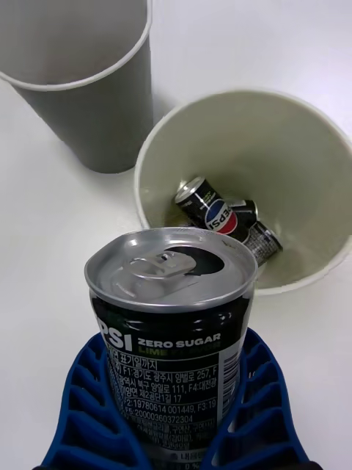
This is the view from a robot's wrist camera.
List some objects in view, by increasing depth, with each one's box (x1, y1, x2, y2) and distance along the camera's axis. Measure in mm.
- beige bin: [135, 90, 352, 294]; 341 mm
- gray bin: [0, 0, 153, 173]; 481 mm

